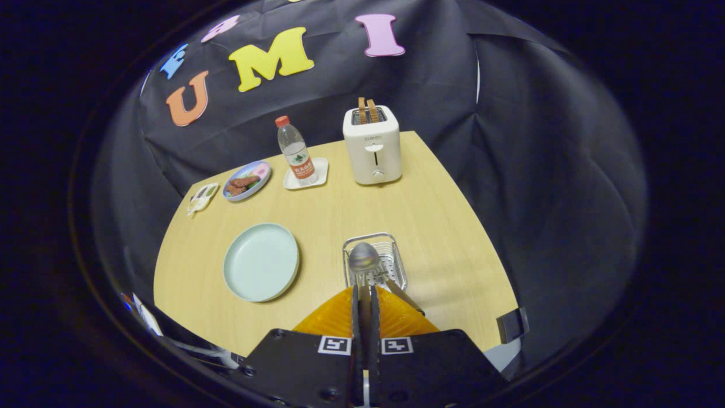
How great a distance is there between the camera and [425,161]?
515 mm

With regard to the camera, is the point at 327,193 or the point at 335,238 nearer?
the point at 335,238

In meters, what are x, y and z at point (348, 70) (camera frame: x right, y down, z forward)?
(-0.065, -0.612, 0.558)

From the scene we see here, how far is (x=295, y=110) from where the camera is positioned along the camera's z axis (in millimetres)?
668

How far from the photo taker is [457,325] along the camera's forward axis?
0.657 ft

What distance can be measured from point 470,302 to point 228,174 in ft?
3.277

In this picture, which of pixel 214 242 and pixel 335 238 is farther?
pixel 214 242

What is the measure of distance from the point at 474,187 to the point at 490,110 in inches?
18.32

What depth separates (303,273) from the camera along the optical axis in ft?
1.072

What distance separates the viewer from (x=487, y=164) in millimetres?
694

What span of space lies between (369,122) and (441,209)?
288 millimetres

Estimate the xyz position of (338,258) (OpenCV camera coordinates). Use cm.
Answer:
(-4.8, 12.1, 34.5)

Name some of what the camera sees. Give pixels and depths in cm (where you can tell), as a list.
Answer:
- water bottle (295, 150)
- pale green plate (261, 262): 35.2 cm
- fork (405, 295)
- small white tray (321, 172): 54.5 cm
- metal clamp (513, 324)
- white toaster (373, 146): 37.0 cm

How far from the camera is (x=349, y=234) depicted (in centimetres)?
38.4

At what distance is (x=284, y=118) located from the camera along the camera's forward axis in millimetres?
360

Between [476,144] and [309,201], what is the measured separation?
2.606 feet

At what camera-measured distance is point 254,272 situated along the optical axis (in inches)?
13.09
